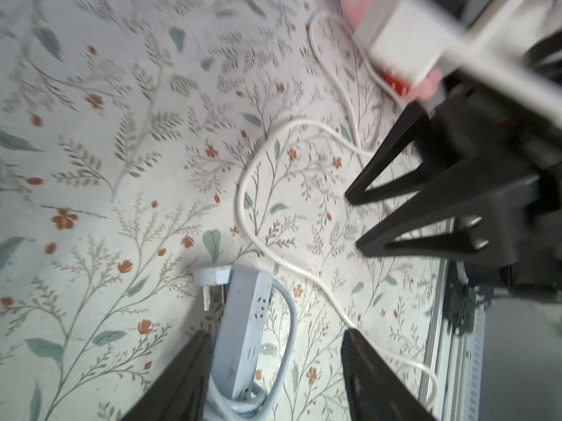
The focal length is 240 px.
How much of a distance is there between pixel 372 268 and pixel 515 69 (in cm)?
27.5

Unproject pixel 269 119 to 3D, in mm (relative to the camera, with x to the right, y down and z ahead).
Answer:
(-15, -106, 293)

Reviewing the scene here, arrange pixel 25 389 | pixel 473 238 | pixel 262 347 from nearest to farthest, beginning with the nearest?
1. pixel 473 238
2. pixel 25 389
3. pixel 262 347

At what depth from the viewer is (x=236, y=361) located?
192 millimetres

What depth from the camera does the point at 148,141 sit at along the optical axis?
0.761ft

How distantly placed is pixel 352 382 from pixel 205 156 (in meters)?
0.229

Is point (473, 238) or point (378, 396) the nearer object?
point (378, 396)

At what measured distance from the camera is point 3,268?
17.6cm

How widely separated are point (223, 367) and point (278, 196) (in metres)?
0.167

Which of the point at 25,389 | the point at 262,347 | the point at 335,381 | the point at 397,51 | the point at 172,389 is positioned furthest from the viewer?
the point at 335,381

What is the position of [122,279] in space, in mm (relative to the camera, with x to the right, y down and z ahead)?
(-137, 56, 206)

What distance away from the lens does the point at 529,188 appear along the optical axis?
94 millimetres

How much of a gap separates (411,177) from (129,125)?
0.251 m

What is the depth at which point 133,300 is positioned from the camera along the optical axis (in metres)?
0.207

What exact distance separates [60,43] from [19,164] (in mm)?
112

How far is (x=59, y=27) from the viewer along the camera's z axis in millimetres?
216

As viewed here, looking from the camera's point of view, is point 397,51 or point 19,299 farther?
point 19,299

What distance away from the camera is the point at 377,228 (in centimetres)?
13.3

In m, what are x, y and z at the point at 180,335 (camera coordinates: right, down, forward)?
(-0.092, 0.107, 0.217)

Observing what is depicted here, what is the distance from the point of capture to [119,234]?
8.26 inches

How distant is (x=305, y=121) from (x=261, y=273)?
0.653 ft

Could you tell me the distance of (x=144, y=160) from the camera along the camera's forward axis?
228mm

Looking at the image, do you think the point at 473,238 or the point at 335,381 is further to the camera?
the point at 335,381
